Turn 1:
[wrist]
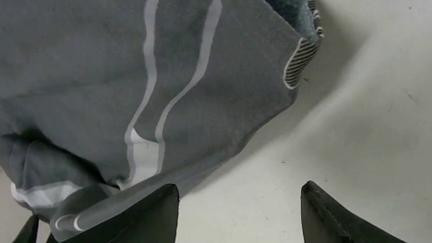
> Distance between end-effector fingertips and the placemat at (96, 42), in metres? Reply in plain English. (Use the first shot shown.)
Straight-line range from the fingertips to the placemat at (96, 42): 0.165 m.
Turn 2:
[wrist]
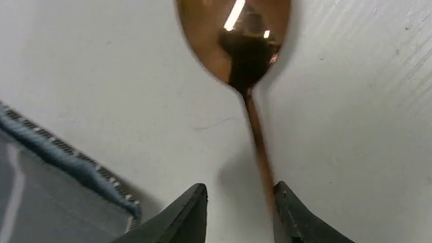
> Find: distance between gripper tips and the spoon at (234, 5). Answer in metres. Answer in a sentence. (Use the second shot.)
Distance from the claw tips to the spoon at (234, 5) is estimated at 0.072 m.
